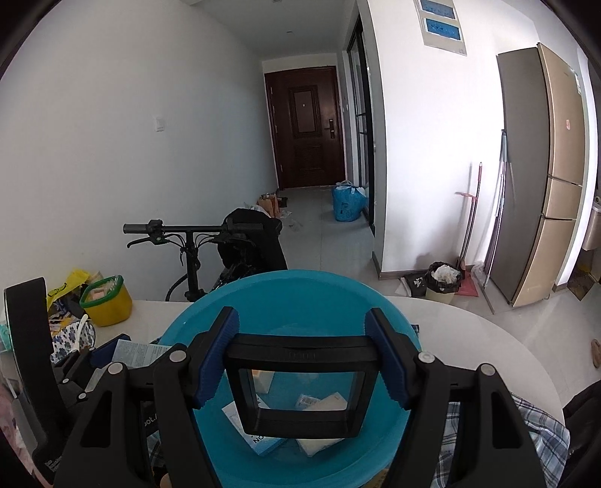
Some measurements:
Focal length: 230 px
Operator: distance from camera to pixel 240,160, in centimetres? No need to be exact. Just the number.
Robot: 229
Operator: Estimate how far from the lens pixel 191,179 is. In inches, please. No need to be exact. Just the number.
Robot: 56
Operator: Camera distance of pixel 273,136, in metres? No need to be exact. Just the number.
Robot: 3.69
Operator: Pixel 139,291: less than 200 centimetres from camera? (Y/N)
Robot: Y.
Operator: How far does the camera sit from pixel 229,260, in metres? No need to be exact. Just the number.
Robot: 1.24
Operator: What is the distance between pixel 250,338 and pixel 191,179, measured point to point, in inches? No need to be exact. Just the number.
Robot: 62
